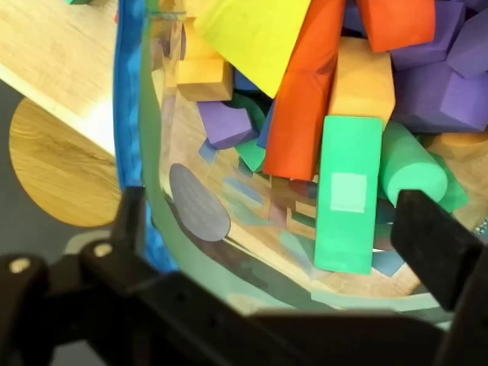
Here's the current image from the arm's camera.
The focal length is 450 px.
green cylinder pixel ... (413, 168)
gripper opening for the long green block at (347, 193) ... 3.7cm
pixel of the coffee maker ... no coffee maker in view
